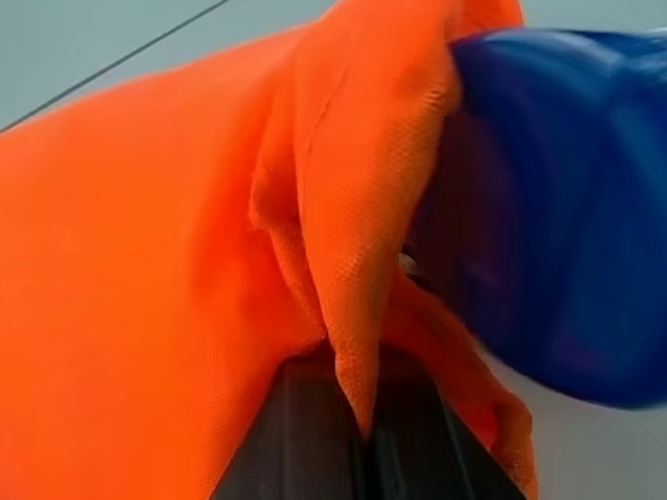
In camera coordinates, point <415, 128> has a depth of 7 centimeters.
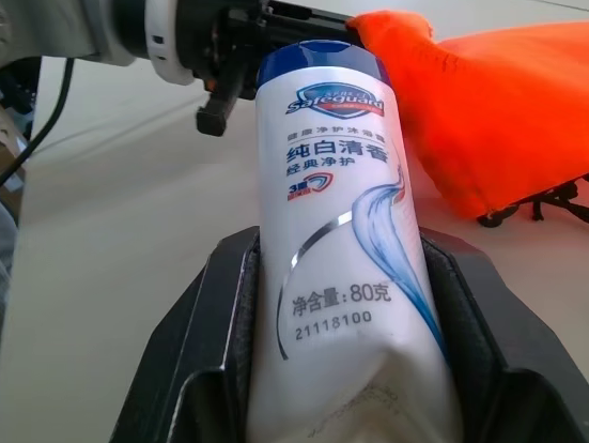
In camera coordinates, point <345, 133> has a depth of 9 centimeters.
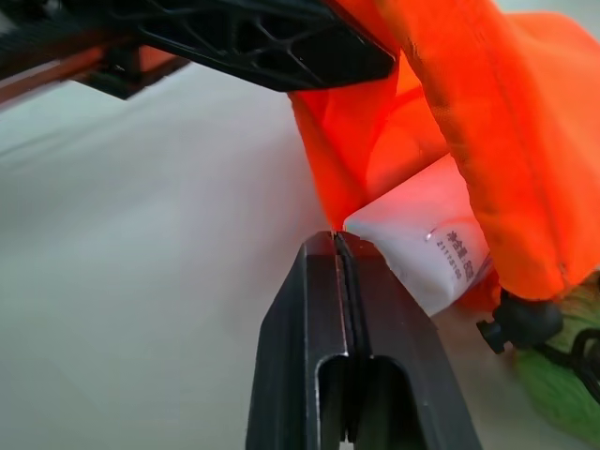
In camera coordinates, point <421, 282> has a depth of 10 centimeters.
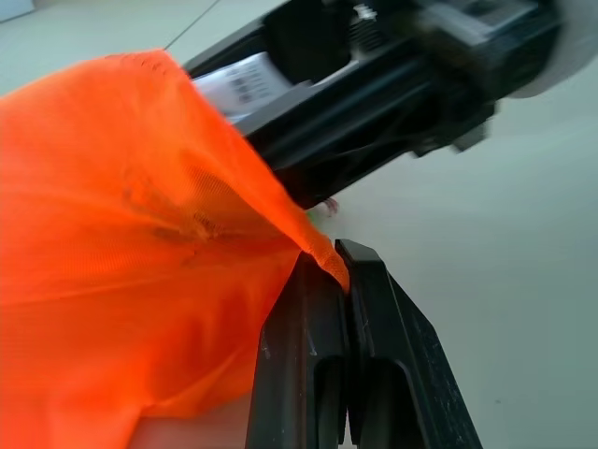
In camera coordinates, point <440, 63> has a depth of 8 centimeters.
